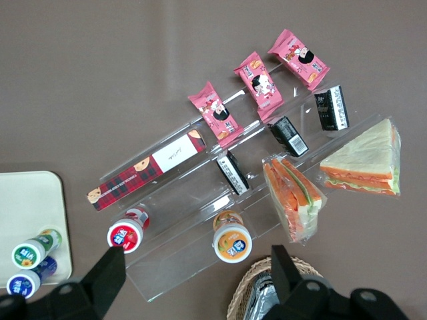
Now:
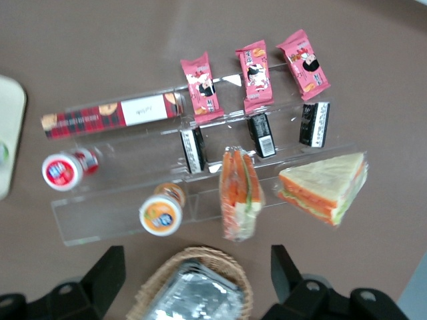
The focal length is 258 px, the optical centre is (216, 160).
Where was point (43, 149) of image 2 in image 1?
[90, 221]
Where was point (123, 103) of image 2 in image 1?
[153, 154]
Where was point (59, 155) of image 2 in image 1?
[117, 222]
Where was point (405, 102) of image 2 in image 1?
[402, 56]
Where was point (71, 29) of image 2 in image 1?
[80, 106]
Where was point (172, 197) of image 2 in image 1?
[234, 222]
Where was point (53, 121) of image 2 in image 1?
[97, 193]
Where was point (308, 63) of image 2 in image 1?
[303, 56]
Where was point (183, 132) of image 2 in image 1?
[219, 160]
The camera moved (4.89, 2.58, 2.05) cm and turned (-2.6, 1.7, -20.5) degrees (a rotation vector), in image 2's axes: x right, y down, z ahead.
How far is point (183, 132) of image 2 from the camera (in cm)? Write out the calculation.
Match in image 1: (219, 160)
Lens distortion: small
Without the rotation = (219, 160) rotated by (2.6, -1.7, 20.5) degrees = (213, 148)
Shift in x = 213 − 183 = 30 px
Pixels from centre = 213 − 216 = -3 px
Depth = (focal length × move right − pixels from centre × move ahead) ÷ shift = (258 × 4.89 − (-3) × 2.05) ÷ 30 = (1261.62 − (-6.15)) ÷ 30 = 1267.77 ÷ 30 = 42.3 cm
